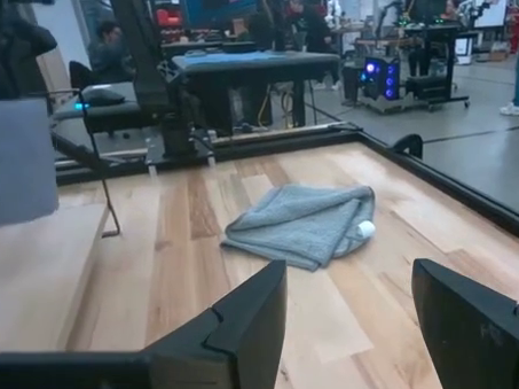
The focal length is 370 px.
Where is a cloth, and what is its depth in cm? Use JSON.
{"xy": [296, 228], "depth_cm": 44.9}
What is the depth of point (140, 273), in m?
0.402
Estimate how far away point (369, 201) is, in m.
0.507
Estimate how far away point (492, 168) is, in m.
2.935
